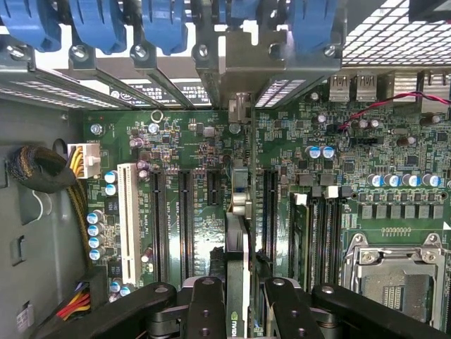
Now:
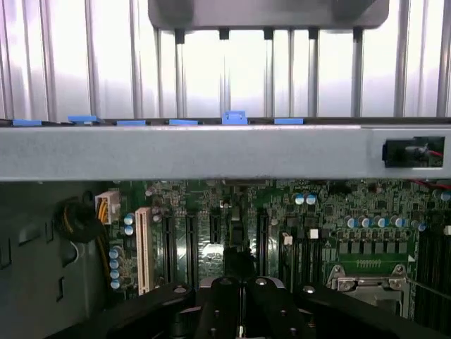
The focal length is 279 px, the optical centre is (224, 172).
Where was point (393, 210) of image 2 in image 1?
[426, 168]
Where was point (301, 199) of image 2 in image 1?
[317, 152]
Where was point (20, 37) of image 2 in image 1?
out of view
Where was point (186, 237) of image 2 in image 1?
[179, 198]
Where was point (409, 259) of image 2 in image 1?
[445, 227]
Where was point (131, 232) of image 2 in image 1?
[113, 192]
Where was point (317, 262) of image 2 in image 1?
[335, 228]
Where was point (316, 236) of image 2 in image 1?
[336, 195]
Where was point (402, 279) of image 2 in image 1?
[436, 250]
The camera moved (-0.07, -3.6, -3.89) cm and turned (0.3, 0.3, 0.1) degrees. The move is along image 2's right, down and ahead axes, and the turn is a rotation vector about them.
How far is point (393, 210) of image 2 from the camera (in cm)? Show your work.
Same point in image 1: (426, 168)
Lens distortion: small
Corrected for the turn = (426, 168) rotated by (-0.3, -0.3, -0.1) degrees = (424, 169)
Disparity in y = 169 − 210 = -41 px
Pixels from centre = 169 − 172 = -3 px
Depth = (focal length × move down − pixels from centre × move ahead) ÷ disparity = (279 × (-3.6) − (-3) × (-3.89)) ÷ (-41) = (-1004.4 − 11.67) ÷ (-41) = -1016.07 ÷ (-41) = 24.8 cm
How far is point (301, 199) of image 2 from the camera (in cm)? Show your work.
Same point in image 1: (317, 152)
Lens distortion: small
Corrected for the turn = (317, 152) rotated by (-0.3, -0.3, -0.1) degrees = (315, 153)
Disparity in y = 153 − 199 = -46 px
Pixels from centre = 153 − 172 = -19 px
Depth = (focal length × move down − pixels from centre × move ahead) ÷ disparity = (279 × (-3.6) − (-19) × (-3.89)) ÷ (-46) = (-1004.4 − 73.91) ÷ (-46) = -1078.31 ÷ (-46) = 23.4 cm
